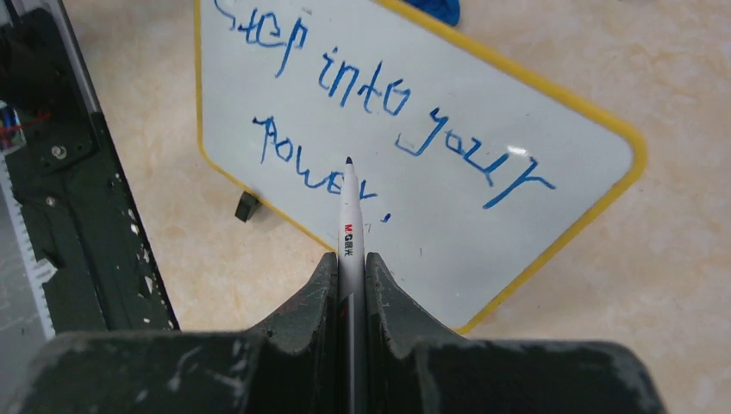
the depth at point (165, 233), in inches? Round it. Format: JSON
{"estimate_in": 15}
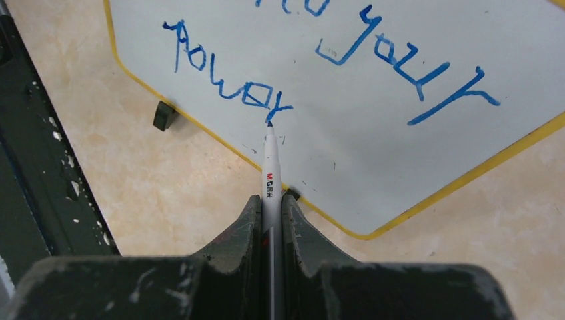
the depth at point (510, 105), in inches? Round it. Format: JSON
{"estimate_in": 5}
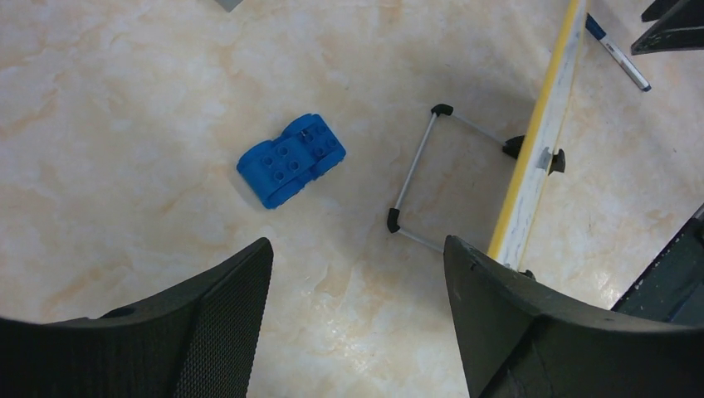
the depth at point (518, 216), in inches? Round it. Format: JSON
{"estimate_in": 9}
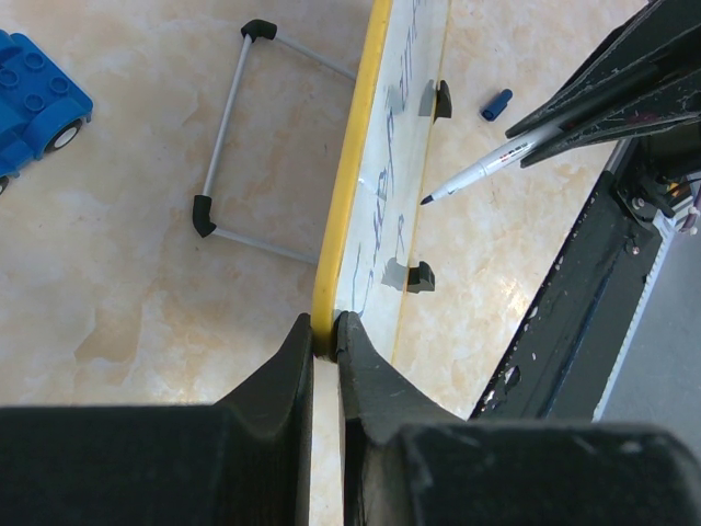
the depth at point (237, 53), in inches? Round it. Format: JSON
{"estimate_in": 12}
